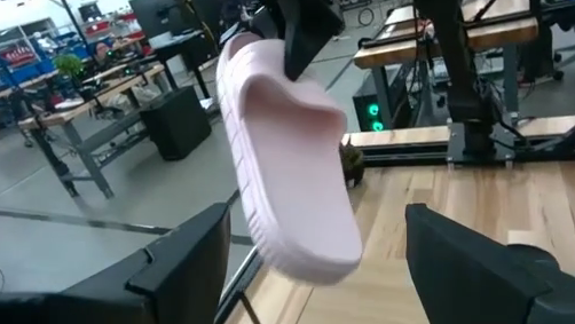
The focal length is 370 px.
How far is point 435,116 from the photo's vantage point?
279.5 cm

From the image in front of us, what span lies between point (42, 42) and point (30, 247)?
230.1cm

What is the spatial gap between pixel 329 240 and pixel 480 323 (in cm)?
19.6

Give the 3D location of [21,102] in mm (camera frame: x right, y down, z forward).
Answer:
(-2564, -574, 3549)

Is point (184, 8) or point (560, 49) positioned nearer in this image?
point (560, 49)

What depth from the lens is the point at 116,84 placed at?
12.286 ft

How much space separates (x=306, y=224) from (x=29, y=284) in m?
3.151

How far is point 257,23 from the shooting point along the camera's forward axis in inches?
14.55

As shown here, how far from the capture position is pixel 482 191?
70.5 cm

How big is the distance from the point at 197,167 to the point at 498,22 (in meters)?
2.782

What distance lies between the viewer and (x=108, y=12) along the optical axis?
465.2 centimetres

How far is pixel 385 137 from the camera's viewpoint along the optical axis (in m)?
0.999

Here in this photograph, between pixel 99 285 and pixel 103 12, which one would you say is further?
pixel 103 12

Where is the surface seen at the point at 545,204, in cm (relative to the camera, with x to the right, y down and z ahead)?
(44.2, 7.2, 62.6)

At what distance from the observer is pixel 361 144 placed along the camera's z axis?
3.287 feet

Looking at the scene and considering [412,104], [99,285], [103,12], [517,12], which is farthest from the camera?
[103,12]

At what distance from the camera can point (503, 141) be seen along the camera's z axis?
77.3cm

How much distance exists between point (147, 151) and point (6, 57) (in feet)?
5.527

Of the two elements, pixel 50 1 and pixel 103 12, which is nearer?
pixel 50 1

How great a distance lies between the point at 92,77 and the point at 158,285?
4.190m

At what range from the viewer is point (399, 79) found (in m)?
2.224

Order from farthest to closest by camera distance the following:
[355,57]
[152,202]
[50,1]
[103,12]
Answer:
[103,12], [50,1], [152,202], [355,57]

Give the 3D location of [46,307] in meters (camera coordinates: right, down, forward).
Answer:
(-0.024, 0.014, 0.037)
